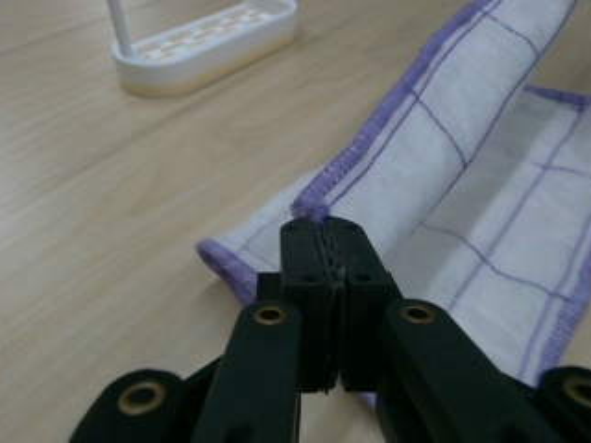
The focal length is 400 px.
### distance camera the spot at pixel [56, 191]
about 8.3 inches

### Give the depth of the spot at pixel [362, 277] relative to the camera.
about 3.2 inches

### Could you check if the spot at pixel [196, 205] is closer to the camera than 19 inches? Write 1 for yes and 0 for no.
1

